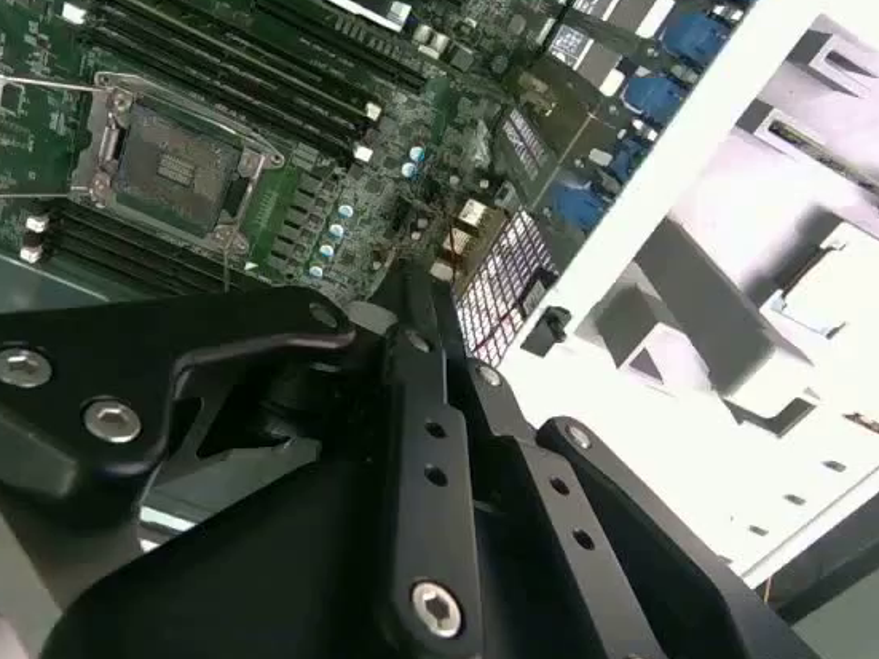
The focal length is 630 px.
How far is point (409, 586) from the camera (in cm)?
6.3
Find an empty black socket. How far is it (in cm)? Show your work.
Location: (174, 149)
Opposite edges: (123, 150), (225, 196)
Apparent size = √((225 - 123)² + (196 - 150)²) = 112 px
Actual size ≈ 5.8 cm
Distance = focal length · actual size / apparent size = 630 · 5.8 / 112 = 32.6 cm
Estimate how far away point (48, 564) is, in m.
0.064
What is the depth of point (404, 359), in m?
0.109
